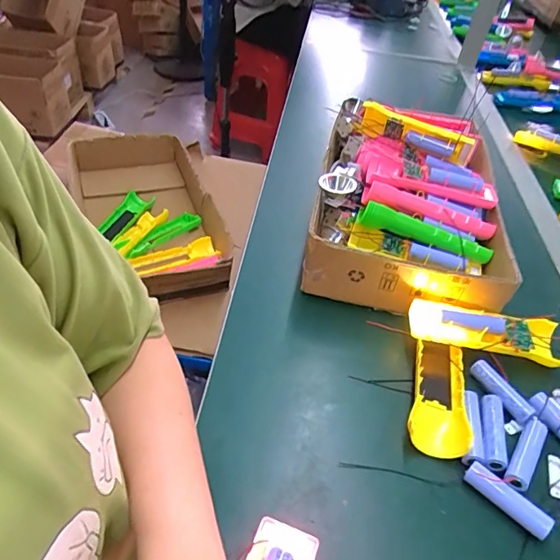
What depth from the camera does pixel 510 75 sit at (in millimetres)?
1067

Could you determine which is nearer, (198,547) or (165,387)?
(198,547)

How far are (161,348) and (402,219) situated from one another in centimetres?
31.3

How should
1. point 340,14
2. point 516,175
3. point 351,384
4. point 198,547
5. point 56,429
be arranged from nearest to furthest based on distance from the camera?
point 56,429, point 198,547, point 351,384, point 516,175, point 340,14

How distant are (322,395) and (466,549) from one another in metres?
0.159

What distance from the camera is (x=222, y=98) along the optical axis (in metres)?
1.773

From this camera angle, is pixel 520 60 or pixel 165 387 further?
pixel 520 60

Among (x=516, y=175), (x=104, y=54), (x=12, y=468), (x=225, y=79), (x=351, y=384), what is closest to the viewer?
(x=12, y=468)

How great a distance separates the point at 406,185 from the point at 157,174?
630 mm

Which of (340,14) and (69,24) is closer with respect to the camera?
(340,14)

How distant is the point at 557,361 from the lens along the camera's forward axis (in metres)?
0.452

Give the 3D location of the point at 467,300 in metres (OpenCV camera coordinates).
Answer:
(0.190, 0.021, 0.474)

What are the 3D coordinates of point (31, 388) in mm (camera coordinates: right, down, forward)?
(-107, 47, 202)

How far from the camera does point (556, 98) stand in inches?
39.33

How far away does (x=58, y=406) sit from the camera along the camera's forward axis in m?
0.214

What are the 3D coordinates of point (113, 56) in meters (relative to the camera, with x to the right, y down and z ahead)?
(-0.872, -1.166, 2.440)

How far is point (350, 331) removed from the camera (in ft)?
1.630

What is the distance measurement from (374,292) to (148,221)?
522 mm

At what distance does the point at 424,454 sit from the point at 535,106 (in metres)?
0.932

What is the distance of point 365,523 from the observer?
35.0 cm

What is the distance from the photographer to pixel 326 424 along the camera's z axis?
40.7 centimetres

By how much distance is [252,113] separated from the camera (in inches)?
86.19

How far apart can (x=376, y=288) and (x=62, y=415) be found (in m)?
0.345
